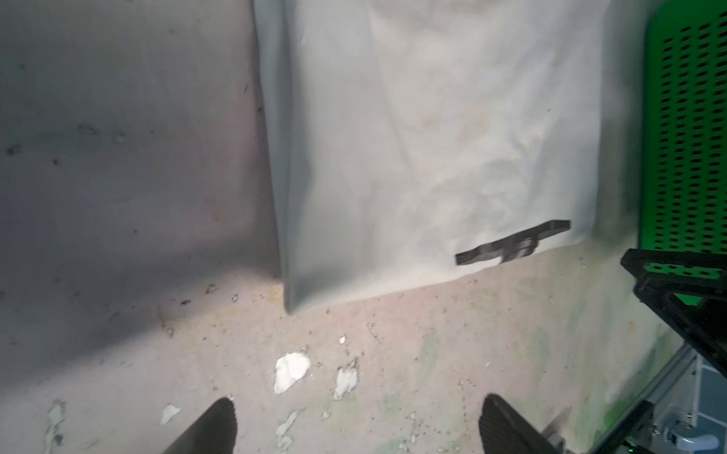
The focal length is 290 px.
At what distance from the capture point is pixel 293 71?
12.8cm

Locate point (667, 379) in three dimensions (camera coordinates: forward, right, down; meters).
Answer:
(0.461, 0.482, 0.225)

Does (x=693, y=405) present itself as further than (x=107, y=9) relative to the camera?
Yes

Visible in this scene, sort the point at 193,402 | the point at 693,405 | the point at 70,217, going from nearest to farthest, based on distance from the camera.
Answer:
the point at 70,217, the point at 193,402, the point at 693,405

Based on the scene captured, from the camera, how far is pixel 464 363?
0.218 metres

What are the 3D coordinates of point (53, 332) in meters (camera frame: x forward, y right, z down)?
(0.102, -0.114, 0.036)

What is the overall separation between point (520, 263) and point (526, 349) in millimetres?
78

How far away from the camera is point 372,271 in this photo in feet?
0.471

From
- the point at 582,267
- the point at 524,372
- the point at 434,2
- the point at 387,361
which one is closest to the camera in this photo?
the point at 434,2

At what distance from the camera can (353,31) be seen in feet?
0.436

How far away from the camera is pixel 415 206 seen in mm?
156

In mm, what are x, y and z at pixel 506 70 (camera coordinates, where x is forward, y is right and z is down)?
(188, 89, -91)

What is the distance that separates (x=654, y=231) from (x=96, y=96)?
18.72 inches

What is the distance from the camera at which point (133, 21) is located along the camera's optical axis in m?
0.107

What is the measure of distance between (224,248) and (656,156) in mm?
426

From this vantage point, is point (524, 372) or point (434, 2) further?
point (524, 372)

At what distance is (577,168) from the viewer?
0.787 ft

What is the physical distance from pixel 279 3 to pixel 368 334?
0.530ft

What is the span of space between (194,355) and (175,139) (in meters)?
0.087

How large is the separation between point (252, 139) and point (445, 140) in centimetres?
10.3

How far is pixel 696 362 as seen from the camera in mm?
519

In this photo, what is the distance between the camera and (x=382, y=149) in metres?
0.142

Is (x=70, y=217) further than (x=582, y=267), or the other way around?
(x=582, y=267)
